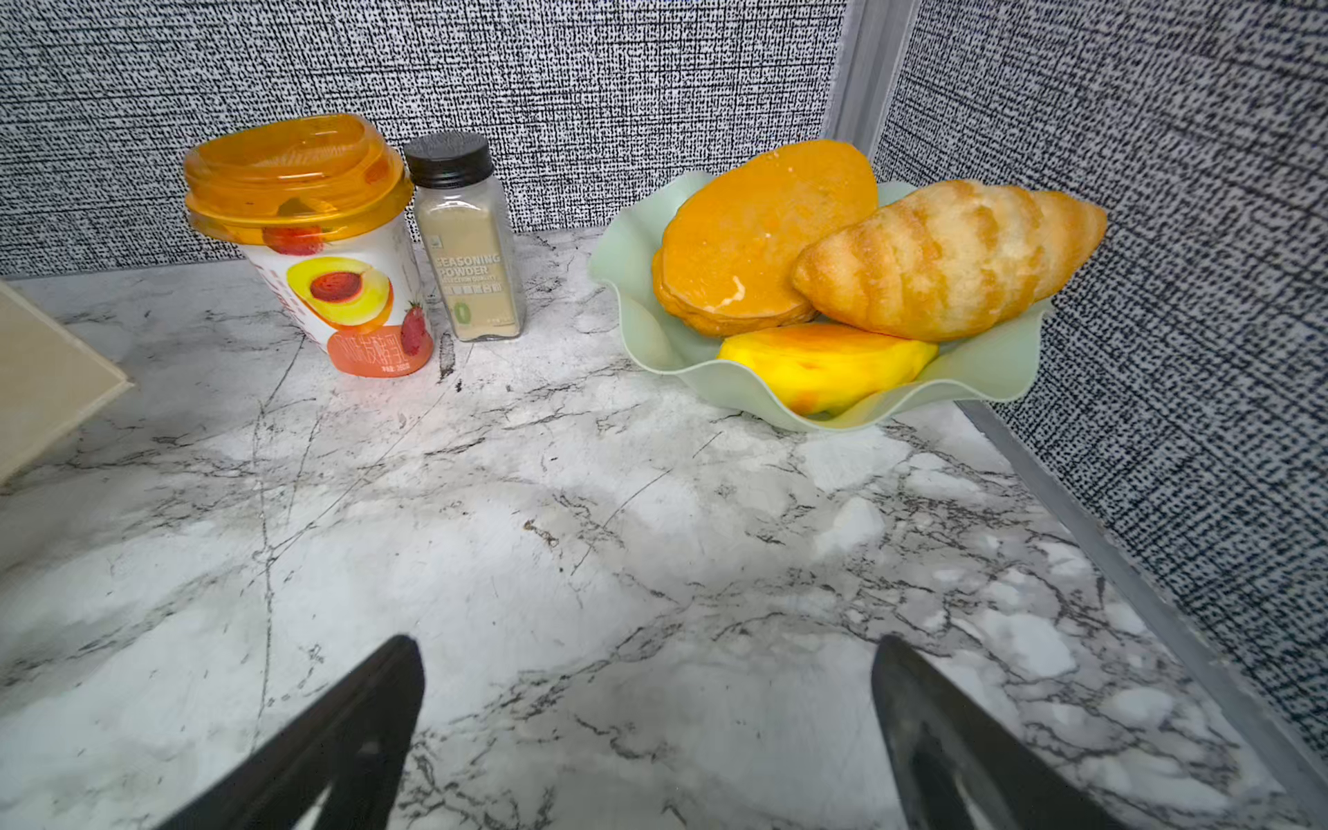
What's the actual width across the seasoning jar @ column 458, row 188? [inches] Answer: 1.9
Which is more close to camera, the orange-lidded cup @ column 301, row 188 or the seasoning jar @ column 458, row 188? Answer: orange-lidded cup
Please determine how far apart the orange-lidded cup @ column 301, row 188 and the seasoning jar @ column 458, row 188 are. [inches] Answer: 2.7
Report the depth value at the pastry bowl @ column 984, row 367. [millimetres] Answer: 206
